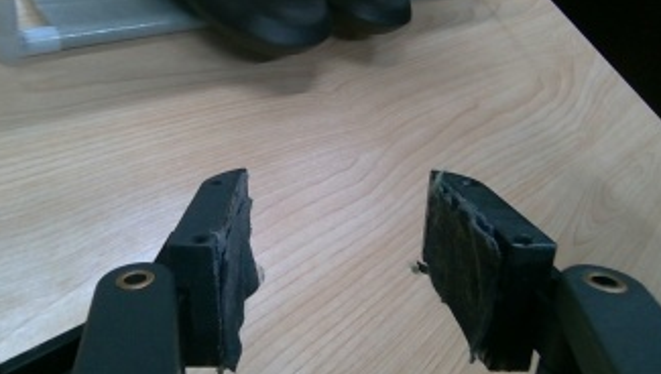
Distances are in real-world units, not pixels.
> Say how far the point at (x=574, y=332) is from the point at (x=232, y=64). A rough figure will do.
Roughly 0.23 metres.
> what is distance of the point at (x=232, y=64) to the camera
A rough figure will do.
Roughly 0.26 metres.
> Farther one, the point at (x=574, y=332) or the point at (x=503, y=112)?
The point at (x=503, y=112).
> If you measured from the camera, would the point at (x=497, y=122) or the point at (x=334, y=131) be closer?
The point at (x=334, y=131).
